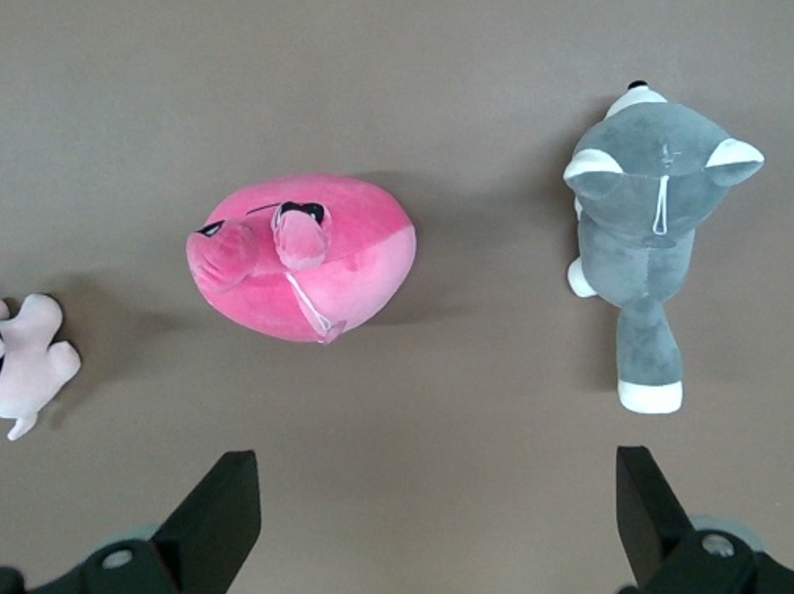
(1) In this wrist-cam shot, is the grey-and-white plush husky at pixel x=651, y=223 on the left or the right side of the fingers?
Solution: right
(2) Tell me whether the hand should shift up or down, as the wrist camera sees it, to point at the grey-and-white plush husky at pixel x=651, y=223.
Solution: up
